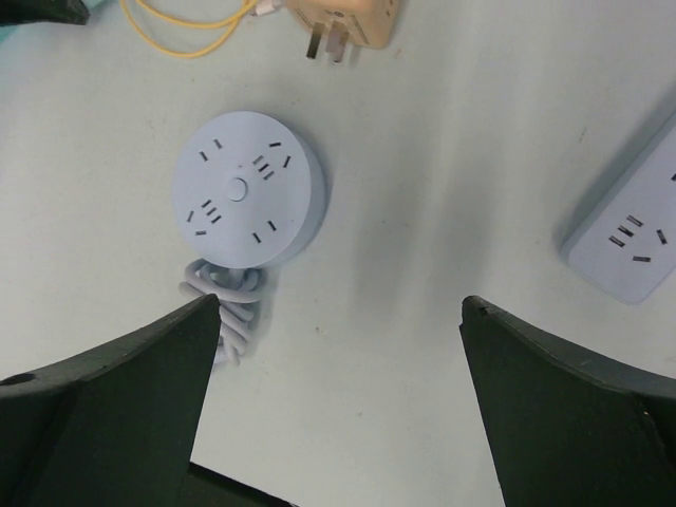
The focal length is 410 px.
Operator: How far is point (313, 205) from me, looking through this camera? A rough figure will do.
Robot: 257 mm
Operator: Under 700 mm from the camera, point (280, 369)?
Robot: Yes
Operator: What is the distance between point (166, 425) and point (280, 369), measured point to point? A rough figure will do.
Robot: 196 mm
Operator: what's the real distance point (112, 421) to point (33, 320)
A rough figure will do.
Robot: 366 mm
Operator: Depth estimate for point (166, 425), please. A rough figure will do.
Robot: 105 mm
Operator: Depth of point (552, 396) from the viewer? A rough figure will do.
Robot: 83 mm
